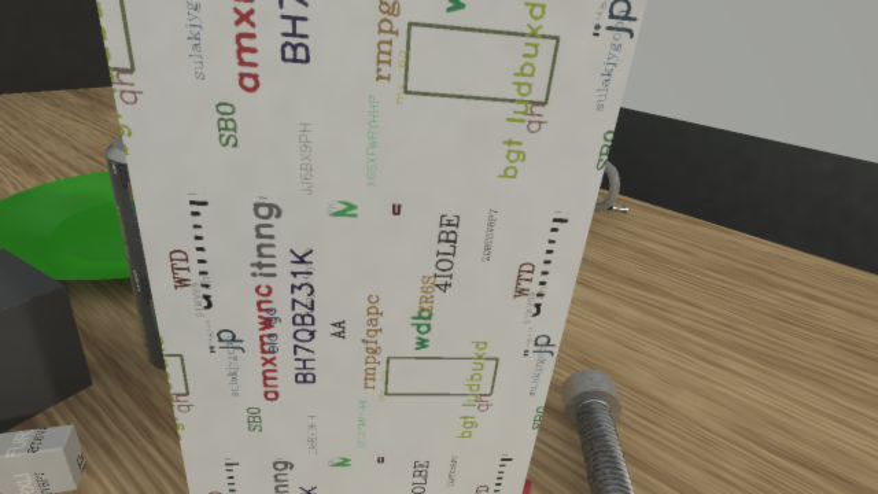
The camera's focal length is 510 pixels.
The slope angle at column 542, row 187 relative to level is 90 deg.
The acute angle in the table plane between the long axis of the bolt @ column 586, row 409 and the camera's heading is 3 deg.
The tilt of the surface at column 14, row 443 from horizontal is 0 deg.
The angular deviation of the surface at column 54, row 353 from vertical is 0 deg.
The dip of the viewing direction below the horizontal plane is 27 deg.
